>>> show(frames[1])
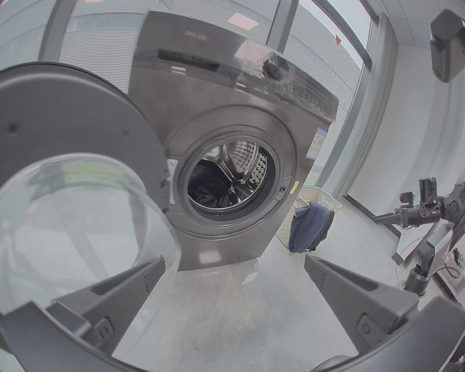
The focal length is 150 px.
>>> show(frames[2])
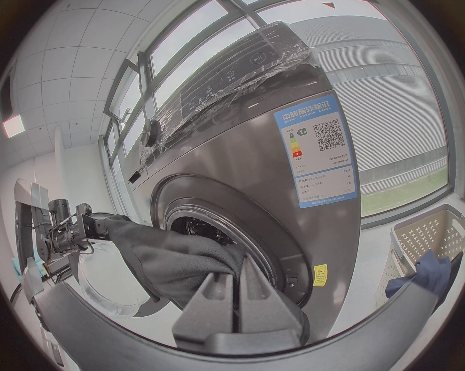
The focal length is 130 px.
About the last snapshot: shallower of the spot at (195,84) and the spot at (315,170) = spot at (315,170)
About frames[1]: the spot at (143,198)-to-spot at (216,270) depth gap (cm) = 47.1
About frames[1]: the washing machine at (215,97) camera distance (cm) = 27.8
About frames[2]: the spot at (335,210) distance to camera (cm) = 11.3
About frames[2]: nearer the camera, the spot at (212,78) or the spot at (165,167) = spot at (212,78)
